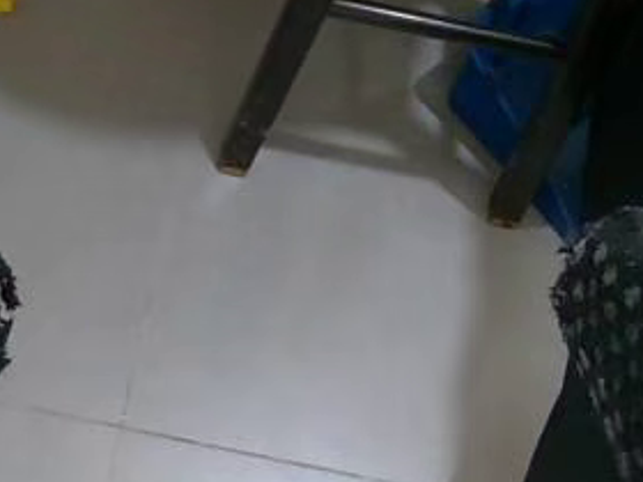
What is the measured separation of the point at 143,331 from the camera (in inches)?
35.27

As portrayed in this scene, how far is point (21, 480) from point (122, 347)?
0.16 metres

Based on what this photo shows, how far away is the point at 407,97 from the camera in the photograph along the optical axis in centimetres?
111.1

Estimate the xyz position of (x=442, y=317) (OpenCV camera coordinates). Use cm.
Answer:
(12.0, 7.9, 98.3)

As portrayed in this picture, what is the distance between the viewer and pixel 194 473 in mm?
851

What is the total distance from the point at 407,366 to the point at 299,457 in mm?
149

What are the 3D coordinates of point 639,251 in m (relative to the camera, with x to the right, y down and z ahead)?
(0.029, 0.001, 0.092)

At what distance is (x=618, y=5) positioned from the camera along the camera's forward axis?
2.684ft

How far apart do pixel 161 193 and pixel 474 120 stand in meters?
0.37

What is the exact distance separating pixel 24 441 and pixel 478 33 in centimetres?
55.0

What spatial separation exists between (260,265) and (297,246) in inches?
1.82

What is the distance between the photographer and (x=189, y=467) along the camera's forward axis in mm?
852

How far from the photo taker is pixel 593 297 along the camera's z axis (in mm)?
98

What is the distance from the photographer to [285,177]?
1013 mm

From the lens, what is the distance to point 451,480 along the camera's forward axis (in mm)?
911

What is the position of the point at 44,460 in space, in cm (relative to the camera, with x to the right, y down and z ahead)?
(-25.3, 20.0, 82.2)

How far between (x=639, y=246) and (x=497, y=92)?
95.7 centimetres

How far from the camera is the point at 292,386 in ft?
2.99
